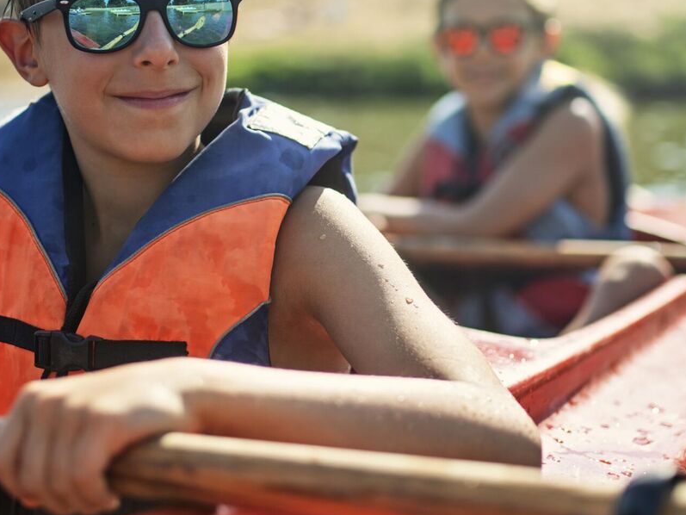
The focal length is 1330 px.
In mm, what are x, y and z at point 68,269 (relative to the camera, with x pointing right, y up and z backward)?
(-397, -17, -1917)

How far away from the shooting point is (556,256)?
3868mm

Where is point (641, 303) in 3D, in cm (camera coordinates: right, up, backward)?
(69, -11, -309)

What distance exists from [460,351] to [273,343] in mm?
372

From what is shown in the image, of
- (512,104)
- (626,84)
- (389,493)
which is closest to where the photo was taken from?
(389,493)

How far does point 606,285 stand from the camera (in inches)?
137

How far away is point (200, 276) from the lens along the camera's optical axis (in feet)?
6.04

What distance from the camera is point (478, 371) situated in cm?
164

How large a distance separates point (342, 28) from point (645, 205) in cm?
1564

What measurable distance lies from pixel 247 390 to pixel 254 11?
883 inches

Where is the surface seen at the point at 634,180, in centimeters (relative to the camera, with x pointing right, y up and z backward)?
(211, 56, -963)

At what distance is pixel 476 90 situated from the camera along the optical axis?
419 cm

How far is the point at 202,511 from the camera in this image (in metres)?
1.45

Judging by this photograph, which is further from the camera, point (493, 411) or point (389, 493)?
point (493, 411)

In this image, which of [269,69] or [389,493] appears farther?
[269,69]

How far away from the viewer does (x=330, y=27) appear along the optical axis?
817 inches

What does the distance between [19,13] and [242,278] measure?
0.54 metres

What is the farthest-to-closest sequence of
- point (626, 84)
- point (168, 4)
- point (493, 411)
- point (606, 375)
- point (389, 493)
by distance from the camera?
point (626, 84) > point (606, 375) > point (168, 4) > point (493, 411) > point (389, 493)

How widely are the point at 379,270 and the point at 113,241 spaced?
0.47 metres

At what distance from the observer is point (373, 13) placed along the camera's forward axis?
21.6 meters

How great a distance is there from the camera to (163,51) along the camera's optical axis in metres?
1.82

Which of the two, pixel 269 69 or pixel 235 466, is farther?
pixel 269 69

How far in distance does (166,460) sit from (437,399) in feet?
1.09
